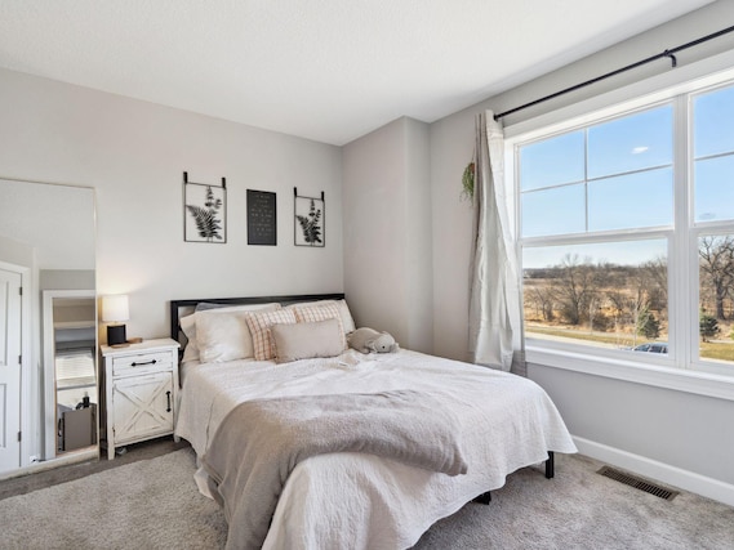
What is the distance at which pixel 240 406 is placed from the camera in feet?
6.06

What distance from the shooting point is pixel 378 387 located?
83.6 inches

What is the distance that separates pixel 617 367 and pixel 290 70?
288 centimetres

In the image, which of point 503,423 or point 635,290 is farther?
point 635,290

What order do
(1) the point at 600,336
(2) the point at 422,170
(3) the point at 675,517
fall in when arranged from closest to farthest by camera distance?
1. (3) the point at 675,517
2. (1) the point at 600,336
3. (2) the point at 422,170

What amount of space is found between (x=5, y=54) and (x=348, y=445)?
3.13 metres

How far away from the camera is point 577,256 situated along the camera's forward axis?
2.81 metres

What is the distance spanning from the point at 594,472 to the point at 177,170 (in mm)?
3722

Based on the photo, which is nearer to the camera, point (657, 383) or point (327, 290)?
point (657, 383)

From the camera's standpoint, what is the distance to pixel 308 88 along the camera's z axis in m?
2.86

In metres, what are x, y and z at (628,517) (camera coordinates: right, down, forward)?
(1.30, 1.21, 1.93)

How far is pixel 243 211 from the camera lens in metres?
3.52

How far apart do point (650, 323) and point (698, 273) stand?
0.40 metres

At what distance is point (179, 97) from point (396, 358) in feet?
8.57

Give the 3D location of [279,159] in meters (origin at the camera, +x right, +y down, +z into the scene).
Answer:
(-0.86, -1.14, 3.73)

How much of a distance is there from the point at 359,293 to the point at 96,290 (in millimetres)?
2252

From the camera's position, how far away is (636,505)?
79.9 inches

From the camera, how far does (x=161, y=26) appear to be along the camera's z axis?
2.10 m

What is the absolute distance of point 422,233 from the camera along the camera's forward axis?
3.53 m

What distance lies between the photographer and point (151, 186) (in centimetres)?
306

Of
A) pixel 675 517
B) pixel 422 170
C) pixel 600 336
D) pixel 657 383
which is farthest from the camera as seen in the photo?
pixel 422 170

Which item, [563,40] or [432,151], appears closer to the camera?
[563,40]

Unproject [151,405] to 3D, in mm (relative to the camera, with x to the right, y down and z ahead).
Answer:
(-1554, 939, 2719)
